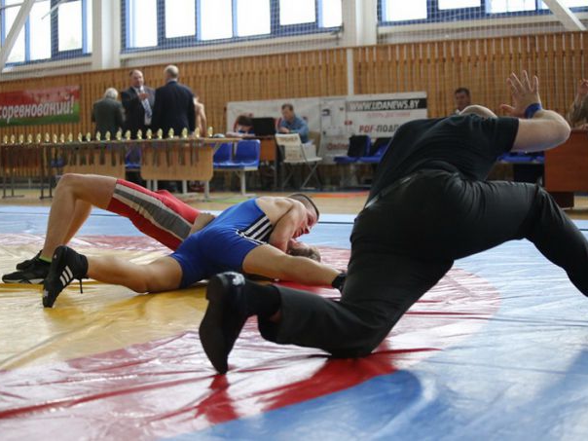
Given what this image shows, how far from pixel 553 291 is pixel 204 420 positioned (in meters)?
1.91

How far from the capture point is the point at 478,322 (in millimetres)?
2656

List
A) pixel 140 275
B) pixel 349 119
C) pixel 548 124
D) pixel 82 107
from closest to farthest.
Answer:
pixel 548 124 → pixel 140 275 → pixel 349 119 → pixel 82 107

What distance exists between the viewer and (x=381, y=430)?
1.65 m

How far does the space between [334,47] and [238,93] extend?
6.61 ft

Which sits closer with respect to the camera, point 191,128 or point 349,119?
point 191,128

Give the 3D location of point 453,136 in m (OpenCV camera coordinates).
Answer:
(0.46, -0.24, 2.34)

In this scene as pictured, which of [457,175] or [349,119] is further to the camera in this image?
[349,119]

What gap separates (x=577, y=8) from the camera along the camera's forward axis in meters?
12.3

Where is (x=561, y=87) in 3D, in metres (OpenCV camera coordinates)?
(4.07, -2.03, 12.20)

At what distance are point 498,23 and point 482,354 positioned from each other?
1135 cm

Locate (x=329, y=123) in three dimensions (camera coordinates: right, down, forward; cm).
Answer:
(61, -167, 1376)

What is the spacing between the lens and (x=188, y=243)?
3.41 meters

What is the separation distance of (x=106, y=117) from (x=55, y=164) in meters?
1.15

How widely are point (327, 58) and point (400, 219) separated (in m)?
12.1

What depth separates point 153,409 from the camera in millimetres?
1802

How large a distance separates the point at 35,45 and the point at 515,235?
16.9 meters

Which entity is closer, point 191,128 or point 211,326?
point 211,326

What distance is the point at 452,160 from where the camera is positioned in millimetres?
2326

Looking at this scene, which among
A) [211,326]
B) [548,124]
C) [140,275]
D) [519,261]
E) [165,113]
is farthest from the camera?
[165,113]

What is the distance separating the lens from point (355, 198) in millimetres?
10982

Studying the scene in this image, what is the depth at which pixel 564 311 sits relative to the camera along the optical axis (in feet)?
9.21

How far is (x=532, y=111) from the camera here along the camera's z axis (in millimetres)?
2578
